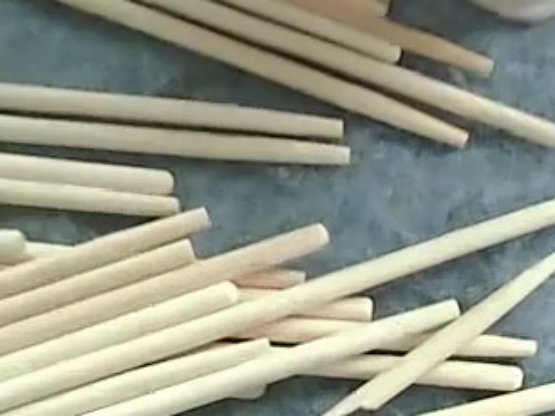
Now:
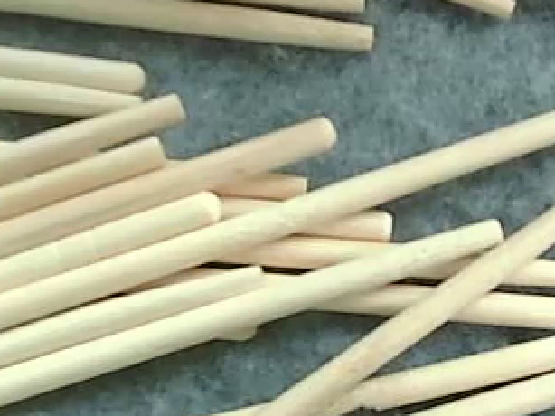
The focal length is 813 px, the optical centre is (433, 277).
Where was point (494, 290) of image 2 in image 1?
[452, 358]
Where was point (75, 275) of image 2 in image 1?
[120, 347]
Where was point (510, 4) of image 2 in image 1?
[464, 136]
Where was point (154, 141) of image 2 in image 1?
[185, 243]
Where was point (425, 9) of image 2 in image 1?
[398, 140]
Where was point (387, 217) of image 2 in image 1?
[368, 302]
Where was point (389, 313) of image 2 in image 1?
[368, 377]
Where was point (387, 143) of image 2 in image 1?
[370, 244]
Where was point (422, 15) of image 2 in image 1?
[395, 144]
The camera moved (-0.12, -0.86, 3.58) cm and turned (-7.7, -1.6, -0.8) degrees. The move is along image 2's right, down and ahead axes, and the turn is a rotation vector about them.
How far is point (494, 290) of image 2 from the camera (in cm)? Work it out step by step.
Same point in image 1: (452, 358)
Lens distortion: small
With the camera's turn undone = (452, 358) rotated by (7.7, 1.6, 0.8) degrees = (474, 249)
Shift in y = 249 - 290 = -41 px
Pixels from centre = 249 - 277 = -28 px
Depth = (focal length * move down - pixels from centre * move ahead) / shift = (813 * (-0.86) - (-28) * 3.58) / (-41) = (-699.18 - (-100.24)) / (-41) = -598.94 / (-41) = 14.6 cm
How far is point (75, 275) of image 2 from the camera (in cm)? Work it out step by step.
Same point in image 1: (120, 347)
Lens distortion: small
With the camera's turn undone = (120, 347) rotated by (7.7, 1.6, 0.8) degrees = (146, 233)
Shift in x = 146 - 75 = 71 px
Pixels from centre = 146 - 433 = -287 px
Depth = (focal length * move right - pixels from centre * move ahead) / shift = (813 * (-0.12) - (-287) * 3.58) / 71 = (-97.56 - (-1027.46)) / 71 = 929.9 / 71 = 13.1 cm
